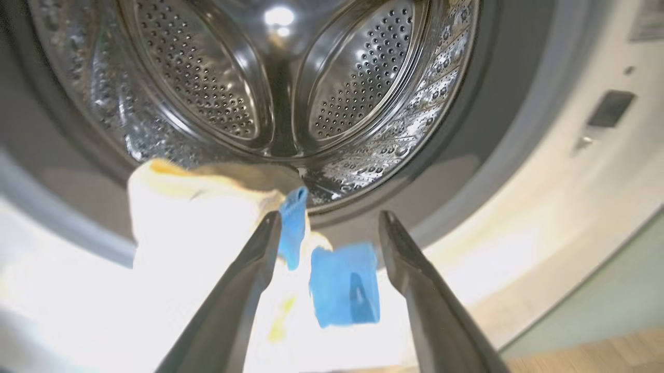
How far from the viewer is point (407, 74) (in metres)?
0.44

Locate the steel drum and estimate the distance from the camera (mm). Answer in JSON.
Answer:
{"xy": [279, 77], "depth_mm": 451}

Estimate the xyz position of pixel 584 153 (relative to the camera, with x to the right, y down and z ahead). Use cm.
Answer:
(17.6, -2.0, 16.6)

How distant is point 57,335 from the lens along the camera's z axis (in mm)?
267

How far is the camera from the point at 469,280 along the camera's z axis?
247mm

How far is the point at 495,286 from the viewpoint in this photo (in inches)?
10.06

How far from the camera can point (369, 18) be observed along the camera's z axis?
1.310 feet

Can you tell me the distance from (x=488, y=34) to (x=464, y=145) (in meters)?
0.07

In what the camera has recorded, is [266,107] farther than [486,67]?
Yes

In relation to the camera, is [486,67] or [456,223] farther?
[456,223]

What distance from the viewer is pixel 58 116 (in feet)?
0.55

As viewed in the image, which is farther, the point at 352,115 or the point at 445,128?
the point at 352,115

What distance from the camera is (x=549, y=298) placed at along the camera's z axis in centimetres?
28.3

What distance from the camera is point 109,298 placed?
23.4 cm

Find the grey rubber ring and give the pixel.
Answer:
(467, 171)

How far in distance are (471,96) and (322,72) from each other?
0.34 m

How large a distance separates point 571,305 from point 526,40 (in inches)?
14.12

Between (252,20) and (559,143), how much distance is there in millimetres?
431

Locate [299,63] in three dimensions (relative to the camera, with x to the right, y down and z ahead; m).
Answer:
(-0.054, -0.210, 0.440)
